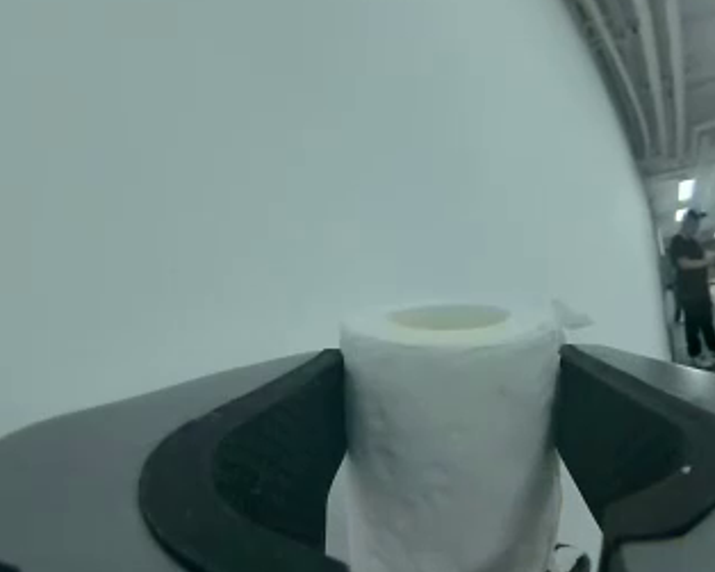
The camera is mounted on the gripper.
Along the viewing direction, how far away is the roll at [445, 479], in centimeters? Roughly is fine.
8 cm
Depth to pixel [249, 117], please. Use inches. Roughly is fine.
5 in
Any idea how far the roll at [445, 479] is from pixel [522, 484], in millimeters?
22 mm
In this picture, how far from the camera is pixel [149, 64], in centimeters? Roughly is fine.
11 cm
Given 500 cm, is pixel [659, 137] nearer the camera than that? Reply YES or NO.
YES
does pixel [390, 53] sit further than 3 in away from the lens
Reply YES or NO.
YES
